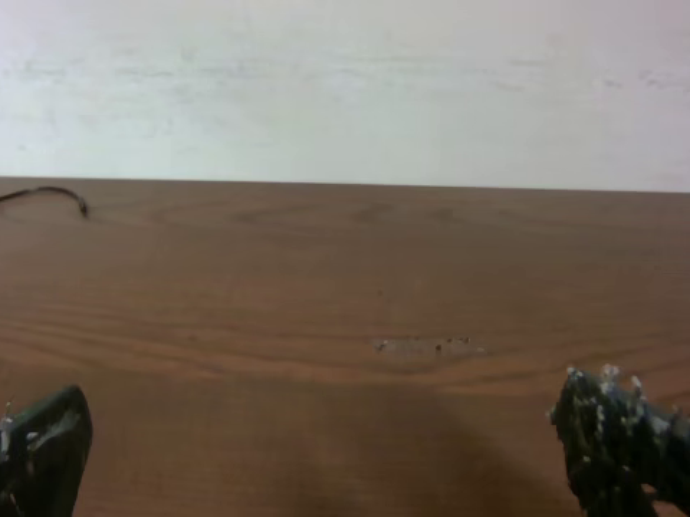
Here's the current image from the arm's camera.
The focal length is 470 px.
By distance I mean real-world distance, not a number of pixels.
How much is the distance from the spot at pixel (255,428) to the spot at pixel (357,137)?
Around 40.1 centimetres.
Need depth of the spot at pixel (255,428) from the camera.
Around 29.0 centimetres.
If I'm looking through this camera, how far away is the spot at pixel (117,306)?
Around 38.5 centimetres.
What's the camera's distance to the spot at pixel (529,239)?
Around 50.7 centimetres.
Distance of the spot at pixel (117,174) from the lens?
Around 62.4 centimetres.
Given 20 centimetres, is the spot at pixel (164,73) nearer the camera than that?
No.
